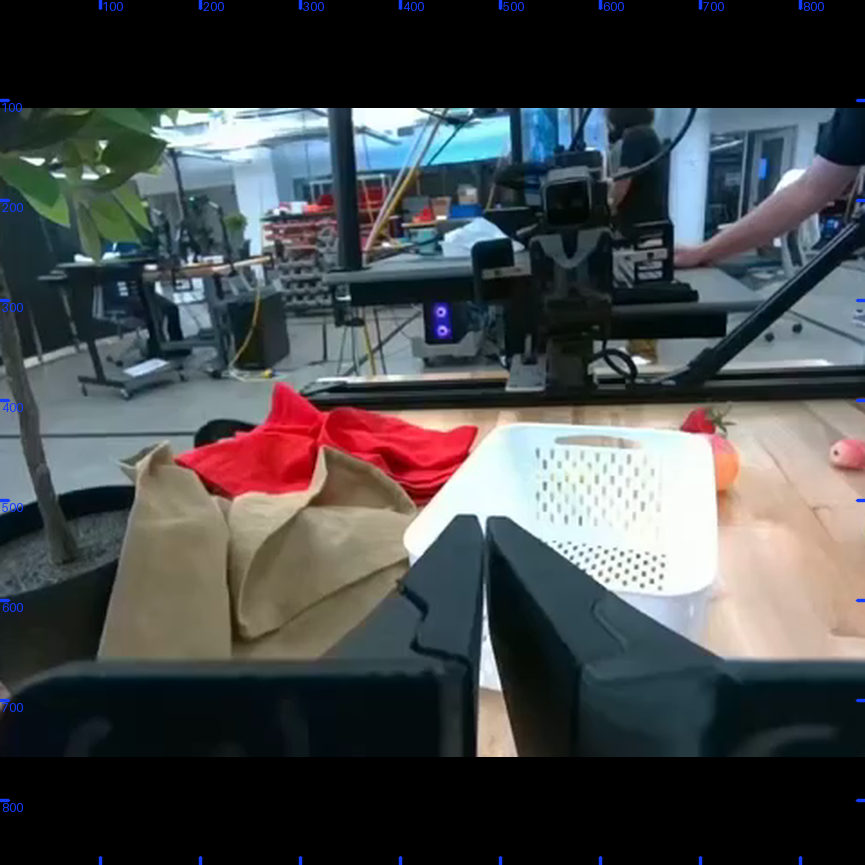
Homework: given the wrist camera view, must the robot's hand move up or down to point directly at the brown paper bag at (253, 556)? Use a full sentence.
The gripper, to aim squarely at the brown paper bag at (253, 556), must move in the image down.

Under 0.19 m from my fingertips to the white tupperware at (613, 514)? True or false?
False.

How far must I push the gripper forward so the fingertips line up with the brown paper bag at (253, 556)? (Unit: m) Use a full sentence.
Measured along the approach axis, the fingertips are short of the brown paper bag at (253, 556) by 0.184 m.

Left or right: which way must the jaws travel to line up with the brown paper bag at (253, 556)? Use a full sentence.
With the gripper as reference, the brown paper bag at (253, 556) sits to the left.

